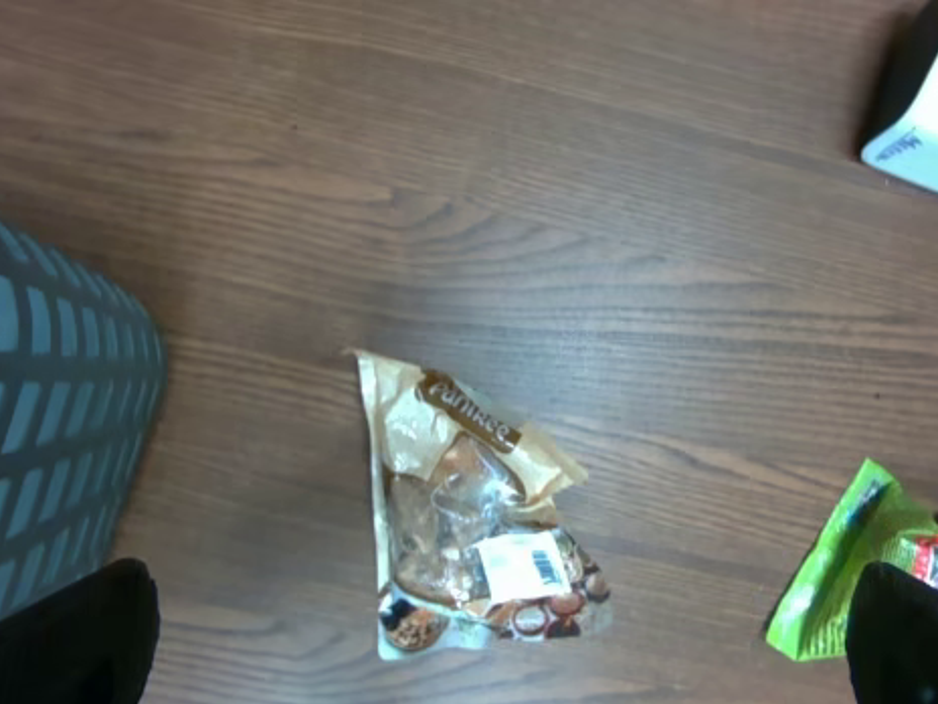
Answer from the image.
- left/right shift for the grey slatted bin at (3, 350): 16 cm to the left
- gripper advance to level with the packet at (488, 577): 23 cm
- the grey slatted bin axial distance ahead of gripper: 12 cm
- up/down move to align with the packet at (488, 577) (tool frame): 21 cm down
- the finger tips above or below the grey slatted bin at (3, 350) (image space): below
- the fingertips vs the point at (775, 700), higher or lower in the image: higher
